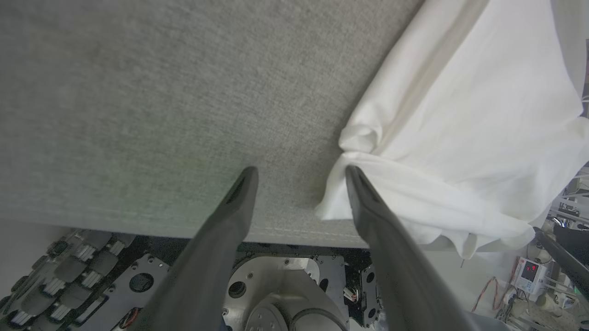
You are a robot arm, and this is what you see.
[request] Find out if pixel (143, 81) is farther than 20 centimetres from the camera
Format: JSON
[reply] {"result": false}
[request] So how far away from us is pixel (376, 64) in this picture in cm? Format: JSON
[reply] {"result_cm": 12}
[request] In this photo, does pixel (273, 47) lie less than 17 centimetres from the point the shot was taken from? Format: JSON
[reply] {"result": true}
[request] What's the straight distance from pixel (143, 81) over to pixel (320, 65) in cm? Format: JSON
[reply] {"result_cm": 8}
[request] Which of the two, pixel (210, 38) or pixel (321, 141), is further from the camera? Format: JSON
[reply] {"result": "pixel (321, 141)"}
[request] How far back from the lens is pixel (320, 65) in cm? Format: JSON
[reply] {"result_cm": 11}
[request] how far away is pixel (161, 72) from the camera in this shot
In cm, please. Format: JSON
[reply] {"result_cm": 8}
